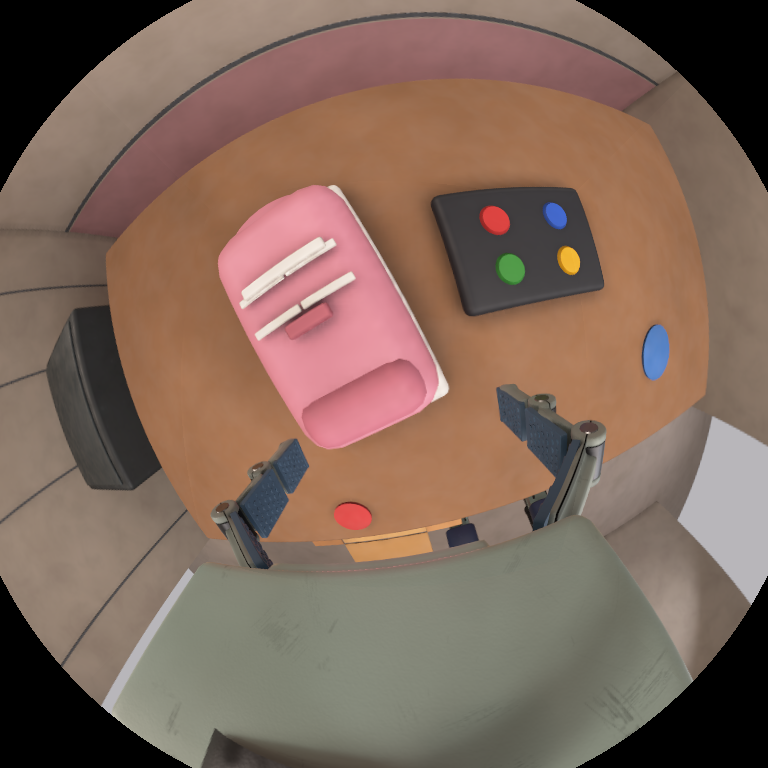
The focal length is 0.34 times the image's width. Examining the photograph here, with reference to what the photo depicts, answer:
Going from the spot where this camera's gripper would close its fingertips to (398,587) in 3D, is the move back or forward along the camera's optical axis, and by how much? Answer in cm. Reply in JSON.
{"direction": "back", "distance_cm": 13.3}

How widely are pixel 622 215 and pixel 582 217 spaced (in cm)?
13.4

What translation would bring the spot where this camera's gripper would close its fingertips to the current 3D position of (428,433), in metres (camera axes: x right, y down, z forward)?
(0.049, 0.033, 0.160)

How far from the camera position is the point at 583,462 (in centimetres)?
7.2

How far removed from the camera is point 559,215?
0.219 metres

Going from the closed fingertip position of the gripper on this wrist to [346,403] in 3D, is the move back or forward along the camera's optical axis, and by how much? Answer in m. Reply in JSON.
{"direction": "forward", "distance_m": 0.059}

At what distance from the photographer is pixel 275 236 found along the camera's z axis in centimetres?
19.8

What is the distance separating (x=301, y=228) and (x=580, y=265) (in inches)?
12.83

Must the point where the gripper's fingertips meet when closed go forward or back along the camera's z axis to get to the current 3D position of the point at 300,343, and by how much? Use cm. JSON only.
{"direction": "forward", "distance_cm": 5.6}

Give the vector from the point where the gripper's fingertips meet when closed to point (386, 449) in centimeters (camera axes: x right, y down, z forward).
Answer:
(-0.5, 5.6, 16.9)

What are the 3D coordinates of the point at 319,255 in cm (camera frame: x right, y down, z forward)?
(-5.5, -10.9, 19.7)

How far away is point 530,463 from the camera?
0.334 metres

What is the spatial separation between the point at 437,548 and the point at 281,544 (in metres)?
1.064

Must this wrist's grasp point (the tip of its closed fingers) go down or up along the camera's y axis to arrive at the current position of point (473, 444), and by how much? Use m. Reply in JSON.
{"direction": "down", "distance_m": 0.051}

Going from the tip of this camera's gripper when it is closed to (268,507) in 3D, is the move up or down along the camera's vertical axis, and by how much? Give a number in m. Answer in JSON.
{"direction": "down", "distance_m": 0.035}

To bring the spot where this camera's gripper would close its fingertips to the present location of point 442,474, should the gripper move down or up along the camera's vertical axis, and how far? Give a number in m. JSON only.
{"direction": "down", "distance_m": 0.096}

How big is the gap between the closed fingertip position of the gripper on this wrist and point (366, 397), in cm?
6.4

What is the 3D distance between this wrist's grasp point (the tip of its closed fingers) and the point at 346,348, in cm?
9.3

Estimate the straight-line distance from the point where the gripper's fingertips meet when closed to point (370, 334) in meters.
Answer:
0.092

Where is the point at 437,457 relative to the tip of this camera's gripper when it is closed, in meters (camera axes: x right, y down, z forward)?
(0.064, 0.069, 0.169)
